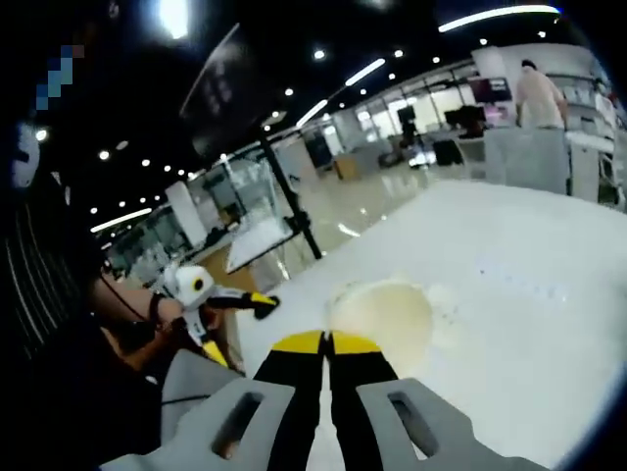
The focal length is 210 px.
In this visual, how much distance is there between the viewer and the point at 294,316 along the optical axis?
1.803 feet

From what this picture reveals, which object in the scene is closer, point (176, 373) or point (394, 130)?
point (176, 373)

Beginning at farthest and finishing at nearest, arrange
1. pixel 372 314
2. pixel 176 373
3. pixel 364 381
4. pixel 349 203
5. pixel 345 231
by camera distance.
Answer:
pixel 349 203 → pixel 345 231 → pixel 176 373 → pixel 372 314 → pixel 364 381

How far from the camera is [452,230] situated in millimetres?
593

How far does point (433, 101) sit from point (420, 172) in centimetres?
236.5

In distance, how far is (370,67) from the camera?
3192mm

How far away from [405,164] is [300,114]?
3429 mm

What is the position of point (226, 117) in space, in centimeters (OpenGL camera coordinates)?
(-33.8, 42.3, -57.6)

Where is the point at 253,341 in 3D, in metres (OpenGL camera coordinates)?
(-0.197, -0.287, -0.506)

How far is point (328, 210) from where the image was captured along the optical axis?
419.6cm

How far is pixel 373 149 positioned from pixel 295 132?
95.00 inches

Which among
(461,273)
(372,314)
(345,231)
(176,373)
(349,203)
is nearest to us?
(372,314)

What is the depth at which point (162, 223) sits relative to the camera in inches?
200.47

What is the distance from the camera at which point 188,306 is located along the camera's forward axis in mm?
298

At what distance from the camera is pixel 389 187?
3.979 meters

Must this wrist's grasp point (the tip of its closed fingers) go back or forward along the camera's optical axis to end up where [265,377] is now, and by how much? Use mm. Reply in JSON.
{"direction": "back", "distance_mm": 62}

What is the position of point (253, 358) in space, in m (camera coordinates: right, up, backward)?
(-0.182, -0.307, -0.449)

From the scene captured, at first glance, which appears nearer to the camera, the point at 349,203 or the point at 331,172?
the point at 349,203

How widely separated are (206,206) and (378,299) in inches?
270.65

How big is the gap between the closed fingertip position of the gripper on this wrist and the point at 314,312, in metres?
0.432

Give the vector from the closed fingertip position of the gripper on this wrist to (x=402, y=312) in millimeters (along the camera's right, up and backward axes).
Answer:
(31, 15, 25)

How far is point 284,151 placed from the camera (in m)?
5.809

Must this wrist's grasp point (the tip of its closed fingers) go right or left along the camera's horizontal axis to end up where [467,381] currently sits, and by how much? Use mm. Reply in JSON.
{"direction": "right", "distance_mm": 220}

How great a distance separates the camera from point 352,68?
3472 millimetres

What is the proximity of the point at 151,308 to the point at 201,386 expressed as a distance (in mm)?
189

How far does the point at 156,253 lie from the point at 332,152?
20.303 ft
